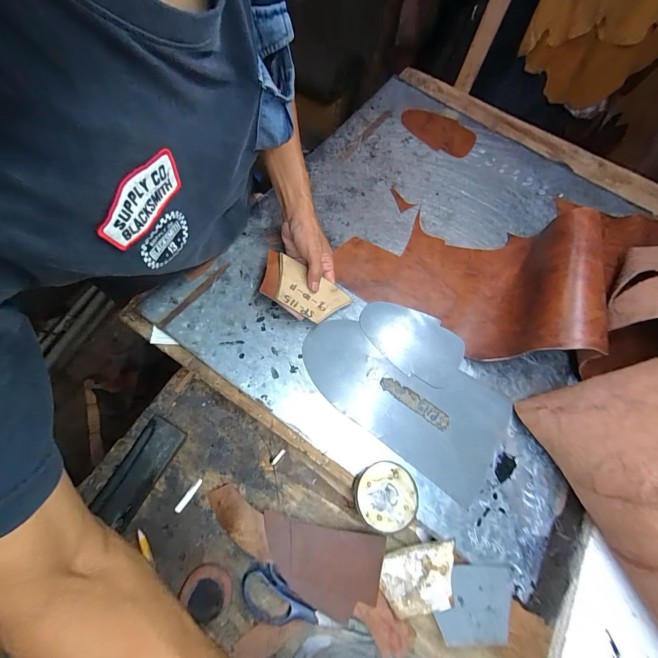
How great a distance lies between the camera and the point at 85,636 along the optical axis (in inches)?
7.78

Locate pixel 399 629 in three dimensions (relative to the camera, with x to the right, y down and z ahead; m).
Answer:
(0.083, 0.351, 0.364)

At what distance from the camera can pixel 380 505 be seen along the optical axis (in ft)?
1.223

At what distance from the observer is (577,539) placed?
1.293 feet

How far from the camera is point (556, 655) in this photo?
1.119 ft

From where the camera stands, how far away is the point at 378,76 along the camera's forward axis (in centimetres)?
141.5

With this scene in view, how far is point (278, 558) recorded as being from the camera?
36.8 cm

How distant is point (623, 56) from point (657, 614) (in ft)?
4.764

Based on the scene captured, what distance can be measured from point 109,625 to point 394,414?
13.54 inches

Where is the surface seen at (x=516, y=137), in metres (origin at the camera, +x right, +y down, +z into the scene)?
(0.416, -0.427, 0.693)

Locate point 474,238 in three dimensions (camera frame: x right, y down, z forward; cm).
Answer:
(26.9, -16.8, 57.8)

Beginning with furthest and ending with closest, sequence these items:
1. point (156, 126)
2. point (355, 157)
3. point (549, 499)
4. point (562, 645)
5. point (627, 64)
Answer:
point (627, 64)
point (355, 157)
point (549, 499)
point (562, 645)
point (156, 126)

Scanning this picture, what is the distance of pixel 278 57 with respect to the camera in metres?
0.302

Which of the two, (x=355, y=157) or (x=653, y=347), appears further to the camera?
(x=355, y=157)

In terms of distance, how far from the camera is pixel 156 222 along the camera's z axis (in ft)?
0.840

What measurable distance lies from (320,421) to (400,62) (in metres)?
1.644

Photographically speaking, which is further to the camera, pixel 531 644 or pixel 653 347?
pixel 653 347

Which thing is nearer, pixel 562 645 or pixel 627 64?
pixel 562 645

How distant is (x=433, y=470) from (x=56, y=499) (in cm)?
39.2

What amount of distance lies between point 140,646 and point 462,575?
33.8 centimetres

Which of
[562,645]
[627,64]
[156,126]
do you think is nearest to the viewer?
[156,126]

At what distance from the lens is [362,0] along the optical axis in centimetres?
129.0

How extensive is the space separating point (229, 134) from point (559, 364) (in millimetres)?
554
